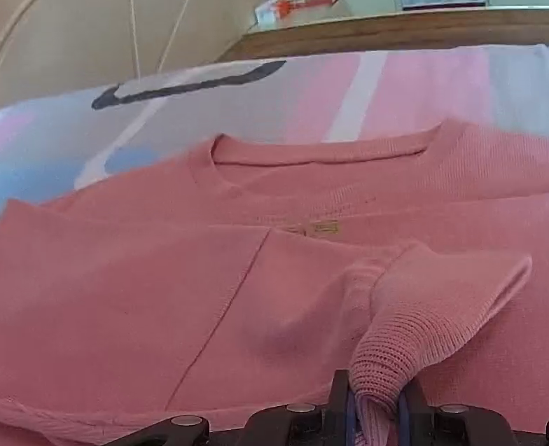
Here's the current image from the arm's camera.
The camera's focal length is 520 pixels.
<question>I want to know how far point 223,128 is from the camera. A rough figure will do.</question>
<answer>47 cm</answer>
<question>Is point 422,146 located more distant from the camera compared to point 288,5?</question>
<answer>nope</answer>
<question>Between point 473,362 and point 287,295, which is nearer the lens?</question>
<answer>point 473,362</answer>
<question>Is the camera more than 300 cm away from point 207,1?</question>
<answer>nope</answer>
<question>Using depth, how far is point 223,128 from point 287,295? A rough figure will do.</question>
<answer>24 cm</answer>
<question>Point 375,166 — depth? A rough figure will do.</question>
<answer>35 cm</answer>
<question>How far off is point 473,362 from point 375,166? A rough figure will do.</question>
<answer>17 cm</answer>
